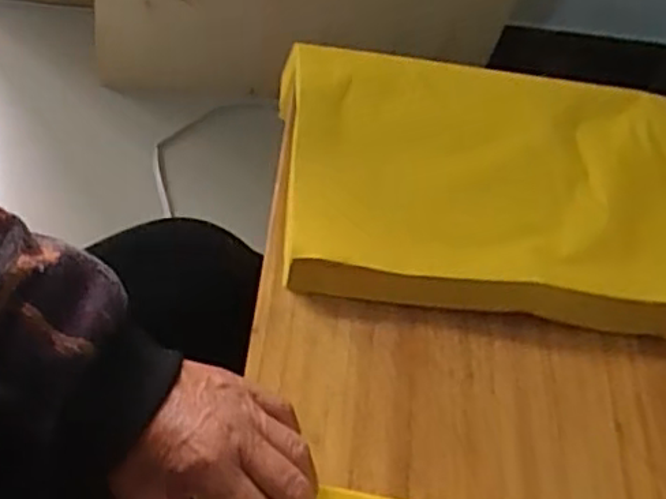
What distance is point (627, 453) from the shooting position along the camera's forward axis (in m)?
0.482

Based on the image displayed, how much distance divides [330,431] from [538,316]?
0.515ft

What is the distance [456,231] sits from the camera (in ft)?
1.705

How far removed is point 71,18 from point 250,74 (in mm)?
328

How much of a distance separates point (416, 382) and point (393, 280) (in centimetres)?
6.5

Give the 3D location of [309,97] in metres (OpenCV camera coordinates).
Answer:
(-0.019, -0.114, 0.571)

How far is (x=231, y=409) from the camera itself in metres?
0.378

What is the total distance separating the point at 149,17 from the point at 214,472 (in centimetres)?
88.7

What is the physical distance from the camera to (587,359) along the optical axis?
511mm

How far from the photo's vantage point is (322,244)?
48.8 cm

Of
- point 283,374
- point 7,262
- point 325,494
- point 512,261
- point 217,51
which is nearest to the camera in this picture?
point 7,262

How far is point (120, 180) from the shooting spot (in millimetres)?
1209

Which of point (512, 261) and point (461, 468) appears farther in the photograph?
point (512, 261)

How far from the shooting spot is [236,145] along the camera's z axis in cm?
113.8

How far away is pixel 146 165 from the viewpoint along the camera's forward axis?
119.0 cm

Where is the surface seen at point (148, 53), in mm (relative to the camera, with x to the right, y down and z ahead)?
(-287, -305, 1145)

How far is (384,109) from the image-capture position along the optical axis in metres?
0.571

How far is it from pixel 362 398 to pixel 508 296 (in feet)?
0.380

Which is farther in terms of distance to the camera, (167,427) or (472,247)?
(472,247)

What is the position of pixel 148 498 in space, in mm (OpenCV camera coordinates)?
(-91, 123, 370)

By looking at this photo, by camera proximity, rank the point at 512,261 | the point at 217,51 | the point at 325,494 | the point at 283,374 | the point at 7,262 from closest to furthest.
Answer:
the point at 7,262, the point at 325,494, the point at 283,374, the point at 512,261, the point at 217,51

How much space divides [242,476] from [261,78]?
89.9cm

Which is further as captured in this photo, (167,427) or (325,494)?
(325,494)
